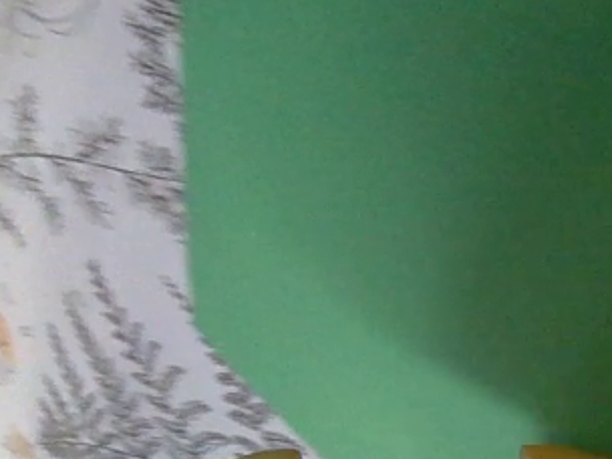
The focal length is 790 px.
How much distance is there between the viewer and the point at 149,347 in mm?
178

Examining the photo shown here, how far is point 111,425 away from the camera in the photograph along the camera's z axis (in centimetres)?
20.7

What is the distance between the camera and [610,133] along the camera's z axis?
7.7cm

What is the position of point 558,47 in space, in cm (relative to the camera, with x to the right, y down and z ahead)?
(2.6, -1.9, 7.8)

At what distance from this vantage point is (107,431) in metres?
0.210

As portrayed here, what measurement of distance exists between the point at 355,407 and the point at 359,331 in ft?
0.052

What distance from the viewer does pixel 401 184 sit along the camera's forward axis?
3.99 inches

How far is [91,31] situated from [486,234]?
0.094m

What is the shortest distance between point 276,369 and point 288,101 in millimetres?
52

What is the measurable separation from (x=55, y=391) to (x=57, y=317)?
2.9 centimetres

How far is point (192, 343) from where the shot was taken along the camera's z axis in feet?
0.540

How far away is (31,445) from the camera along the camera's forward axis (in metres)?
0.254

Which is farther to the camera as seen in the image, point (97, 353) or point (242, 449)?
point (97, 353)

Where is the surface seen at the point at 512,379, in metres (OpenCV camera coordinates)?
(0.026, 0.019, 0.098)

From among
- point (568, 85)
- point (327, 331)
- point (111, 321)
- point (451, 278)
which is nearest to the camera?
point (568, 85)

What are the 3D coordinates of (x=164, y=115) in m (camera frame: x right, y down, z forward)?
(-0.025, -0.021, 0.145)

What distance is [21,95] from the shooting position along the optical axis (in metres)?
0.182

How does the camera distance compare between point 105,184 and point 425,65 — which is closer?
point 425,65

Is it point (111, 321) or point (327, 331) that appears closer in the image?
point (327, 331)

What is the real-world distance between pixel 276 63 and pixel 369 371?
0.048 metres

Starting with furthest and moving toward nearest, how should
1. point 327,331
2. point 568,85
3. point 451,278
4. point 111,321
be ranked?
point 111,321 → point 327,331 → point 451,278 → point 568,85

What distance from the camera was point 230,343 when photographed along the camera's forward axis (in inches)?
6.05
